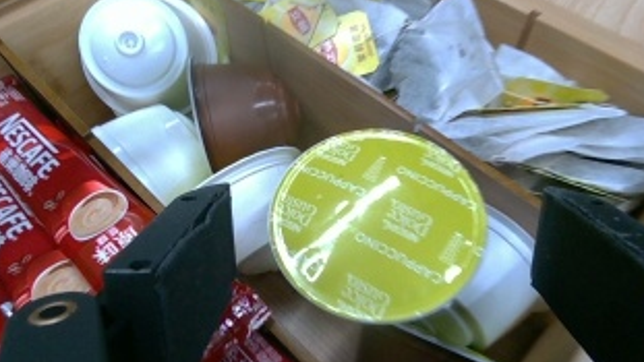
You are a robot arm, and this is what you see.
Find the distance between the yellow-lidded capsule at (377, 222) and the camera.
~4.2in.
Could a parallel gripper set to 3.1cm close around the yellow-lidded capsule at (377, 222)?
No.
